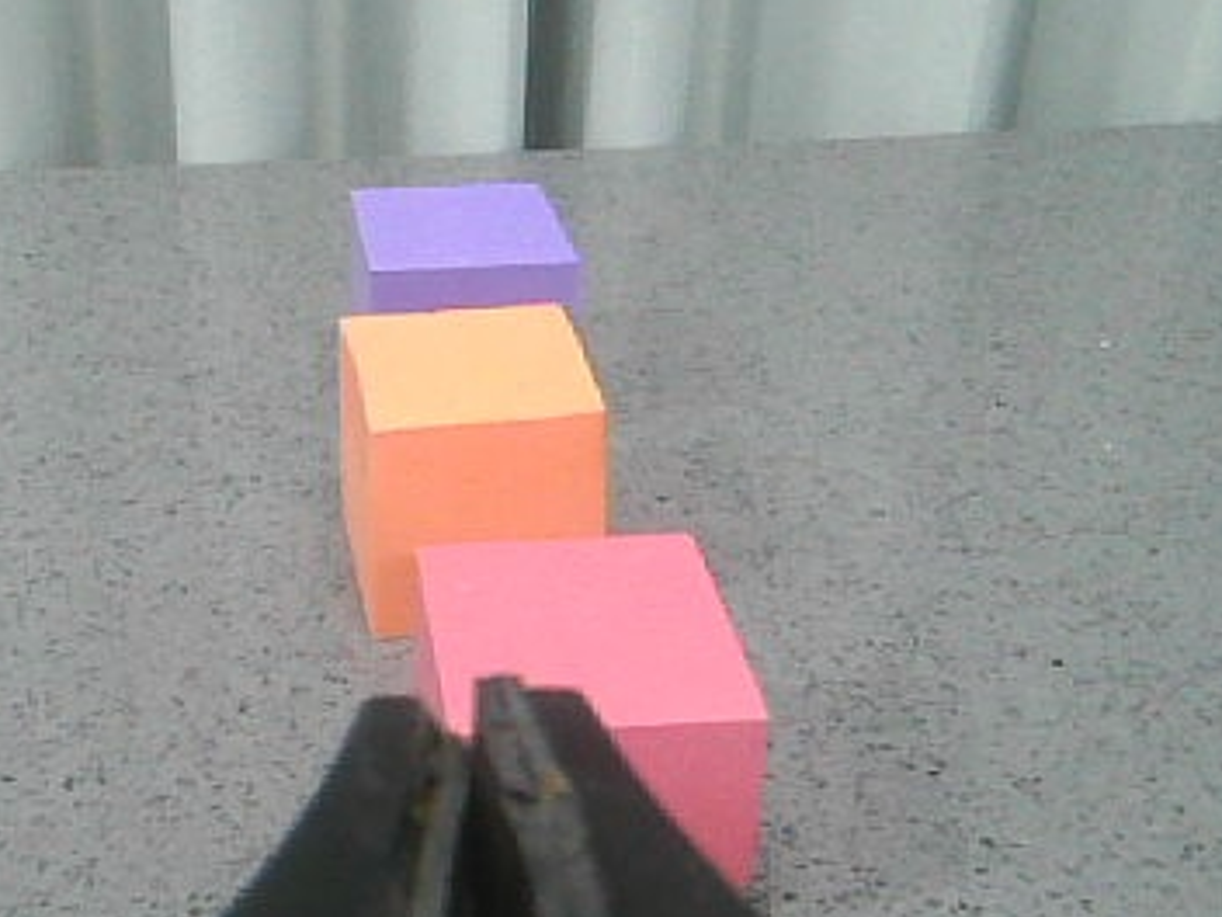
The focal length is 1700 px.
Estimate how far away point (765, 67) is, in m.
0.76
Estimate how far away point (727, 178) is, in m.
0.70
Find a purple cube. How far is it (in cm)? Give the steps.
Location: (435, 248)
Opposite edges: (354, 250), (569, 245)
Size in the image = √((569 - 354)² + (250 - 245)²) = 215 px
Real size ≈ 6.3 cm
Distance = focal length × real size / size in the image = 1700 × 6.3 / 215 = 49.8 cm
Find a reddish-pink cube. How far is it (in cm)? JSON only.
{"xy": [619, 616], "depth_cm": 33.9}
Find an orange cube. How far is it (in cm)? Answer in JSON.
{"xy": [473, 415], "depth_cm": 40.5}
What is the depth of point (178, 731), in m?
0.40
